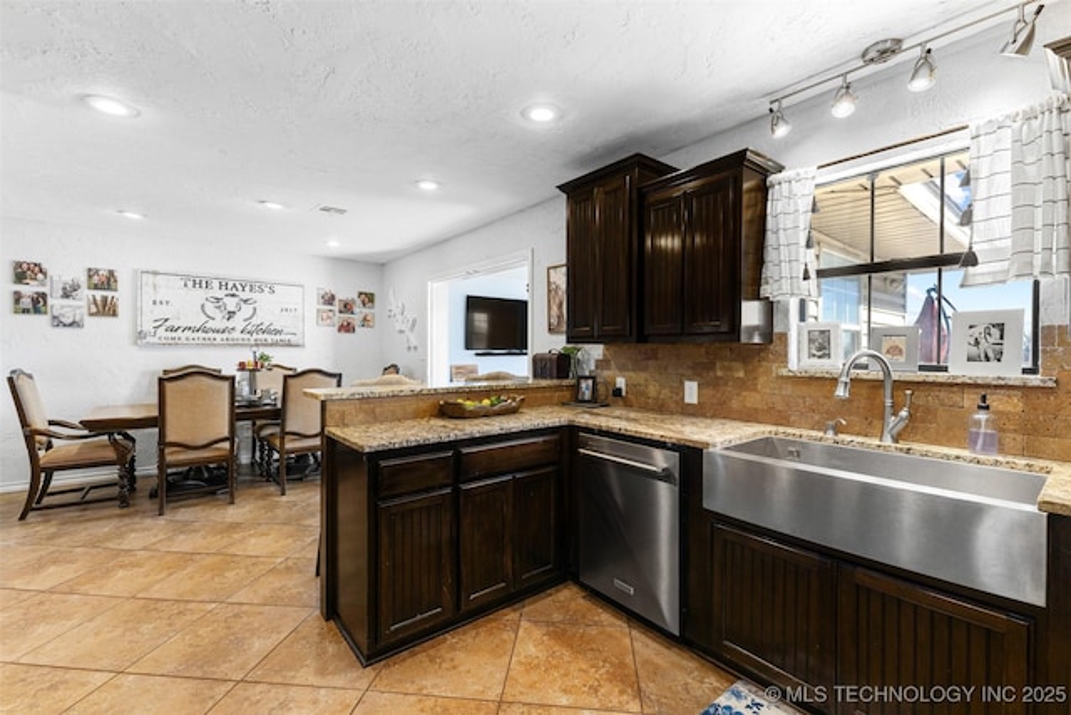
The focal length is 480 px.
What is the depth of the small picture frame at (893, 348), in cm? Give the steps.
Edges: (868, 347), (919, 347)
Actual size ~ 21.4 cm
Size in the image = 919 - 868 = 51 px
Distance from the camera = focal length * actual size / size in the image = 480 * 21.4 / 51 = 201.4 cm
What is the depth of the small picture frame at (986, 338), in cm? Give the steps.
Edges: (949, 341), (1023, 341)
Actual size ~ 27.5 cm
Size in the image = 1023 - 949 = 74 px
Distance from the camera = focal length * actual size / size in the image = 480 * 27.5 / 74 = 178.4 cm
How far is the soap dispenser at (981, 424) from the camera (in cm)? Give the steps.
Edges: (984, 392), (983, 454)
Actual size ~ 22.1 cm
Size in the image = sqrt((984 - 983)**2 + (454 - 392)**2) = 62 px
Distance from the camera = focal length * actual size / size in the image = 480 * 22.1 / 62 = 171.1 cm
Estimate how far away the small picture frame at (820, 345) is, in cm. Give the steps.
Edges: (820, 322), (820, 369)
Actual size ~ 22.7 cm
Size in the image = 369 - 322 = 47 px
Distance from the camera = focal length * actual size / size in the image = 480 * 22.7 / 47 = 231.8 cm
